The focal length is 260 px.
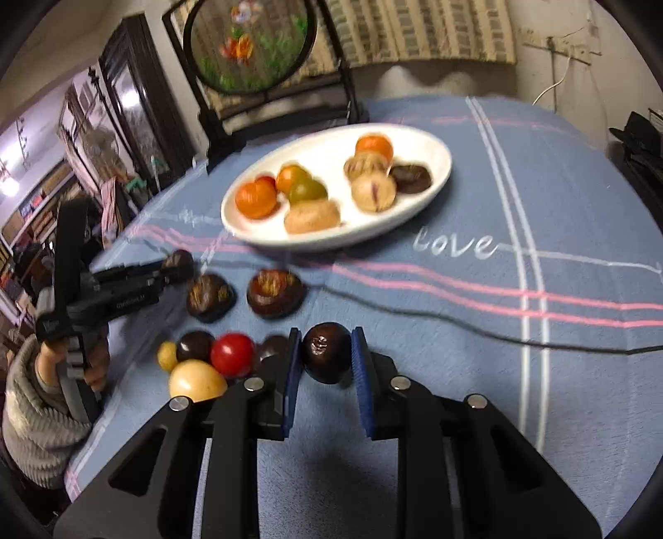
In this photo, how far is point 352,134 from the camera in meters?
0.328

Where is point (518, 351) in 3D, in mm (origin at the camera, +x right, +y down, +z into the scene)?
(105, 45, 107)

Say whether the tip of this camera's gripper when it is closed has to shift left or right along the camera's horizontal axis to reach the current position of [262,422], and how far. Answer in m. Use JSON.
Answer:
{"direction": "left", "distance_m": 0.020}

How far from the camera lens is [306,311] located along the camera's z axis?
177 millimetres

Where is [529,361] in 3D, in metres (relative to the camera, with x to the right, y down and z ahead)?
(0.110, 0.049, 0.100)

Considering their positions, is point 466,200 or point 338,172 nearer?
point 466,200

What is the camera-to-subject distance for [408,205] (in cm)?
17.0

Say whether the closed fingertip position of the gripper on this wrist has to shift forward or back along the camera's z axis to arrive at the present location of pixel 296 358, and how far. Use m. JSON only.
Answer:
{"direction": "back", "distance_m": 0.028}

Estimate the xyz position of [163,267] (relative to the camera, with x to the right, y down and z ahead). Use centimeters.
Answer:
(-16.5, -0.3, 21.7)

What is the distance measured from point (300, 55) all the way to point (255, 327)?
1.490 ft

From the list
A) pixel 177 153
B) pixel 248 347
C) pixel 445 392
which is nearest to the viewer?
pixel 445 392

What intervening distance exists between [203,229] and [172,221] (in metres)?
0.114

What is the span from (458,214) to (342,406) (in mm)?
173

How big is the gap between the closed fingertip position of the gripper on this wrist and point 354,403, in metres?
0.037

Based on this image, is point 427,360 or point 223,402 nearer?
point 223,402

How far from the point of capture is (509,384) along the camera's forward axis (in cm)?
9.9

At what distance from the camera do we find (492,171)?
21.2 centimetres

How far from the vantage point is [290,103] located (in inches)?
40.40

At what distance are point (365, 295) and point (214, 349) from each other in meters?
0.107

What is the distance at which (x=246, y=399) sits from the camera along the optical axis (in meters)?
0.068

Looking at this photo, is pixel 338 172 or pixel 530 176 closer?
pixel 530 176

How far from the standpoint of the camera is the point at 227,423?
0.056 metres

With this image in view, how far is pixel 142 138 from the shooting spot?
1.227 m

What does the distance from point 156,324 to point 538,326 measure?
0.318 meters

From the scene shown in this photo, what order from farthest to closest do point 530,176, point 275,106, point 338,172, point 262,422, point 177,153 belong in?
point 177,153 → point 275,106 → point 338,172 → point 530,176 → point 262,422

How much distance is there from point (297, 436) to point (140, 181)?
6.857ft

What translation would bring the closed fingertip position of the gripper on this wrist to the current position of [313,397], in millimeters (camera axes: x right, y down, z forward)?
(-10, 35, 2)
